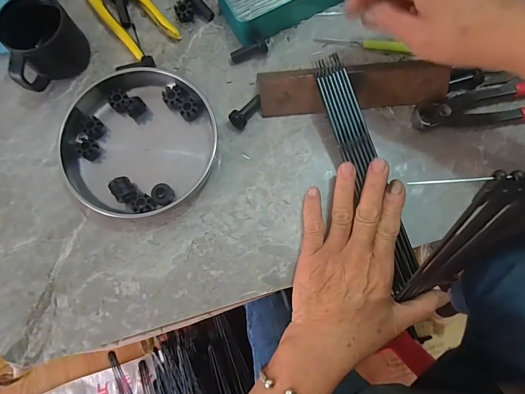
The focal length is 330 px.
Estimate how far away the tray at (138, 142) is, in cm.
32.0
